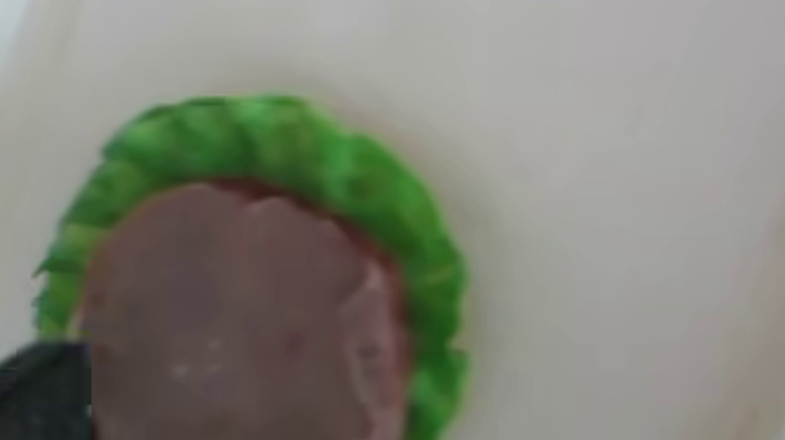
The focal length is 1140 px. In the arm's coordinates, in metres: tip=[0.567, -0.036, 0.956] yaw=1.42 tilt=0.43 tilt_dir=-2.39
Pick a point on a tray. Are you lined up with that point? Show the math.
Tray: pixel (654, 125)
Spot straight below the gripper: (696, 213)
Offset right in the image ~ -0.011 m
Offset up in the image ~ 0.022 m
Image right, in the arm's axes = (cos(yaw), sin(yaw)) = (cos(1.42), sin(1.42)) = (0.150, 0.989)
Image up, in the arm's axes = (-sin(yaw), cos(yaw)) = (-0.989, 0.150)
Move = offset right * image right + offset up * image up = -0.011 * (0.150, 0.989) + 0.022 * (-0.989, 0.150) = (-0.023, -0.008) m
Goal = tip + move = (0.567, -0.036) + (-0.023, -0.008) = (0.544, -0.044) m
Length of the move = sqrt((-0.023)**2 + (-0.008)**2) = 0.024 m
Lined up (within 0.02 m)? 0.024 >= 0.02, so no
